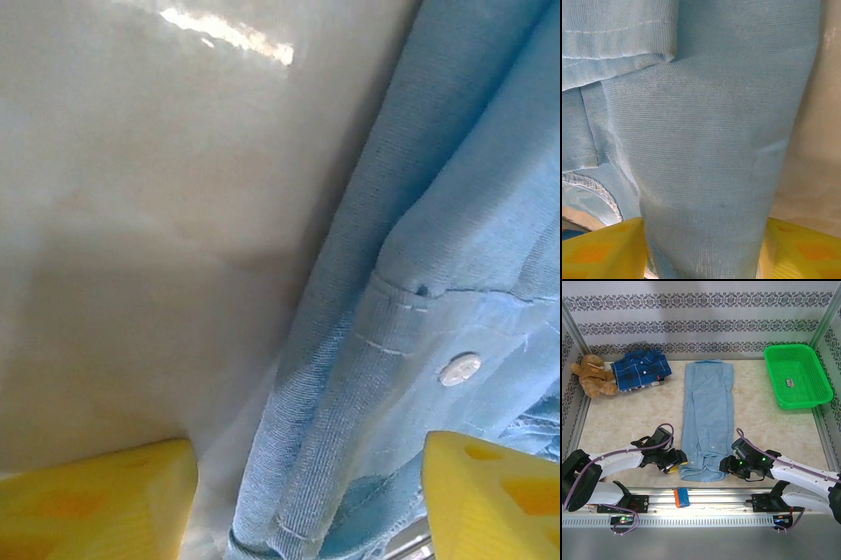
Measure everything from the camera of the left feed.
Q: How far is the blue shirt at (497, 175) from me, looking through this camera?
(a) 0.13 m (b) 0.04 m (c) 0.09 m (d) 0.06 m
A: d
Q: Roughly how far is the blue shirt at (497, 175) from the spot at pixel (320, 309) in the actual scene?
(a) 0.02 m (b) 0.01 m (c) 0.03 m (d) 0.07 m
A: c
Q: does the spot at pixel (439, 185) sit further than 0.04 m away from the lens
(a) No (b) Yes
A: b
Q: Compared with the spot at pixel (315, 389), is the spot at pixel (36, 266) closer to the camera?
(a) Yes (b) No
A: a
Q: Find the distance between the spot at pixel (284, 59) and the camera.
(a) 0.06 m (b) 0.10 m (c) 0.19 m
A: a
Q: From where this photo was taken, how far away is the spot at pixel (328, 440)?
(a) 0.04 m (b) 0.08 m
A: b
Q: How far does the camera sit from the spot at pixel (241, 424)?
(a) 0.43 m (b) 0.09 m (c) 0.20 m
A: b
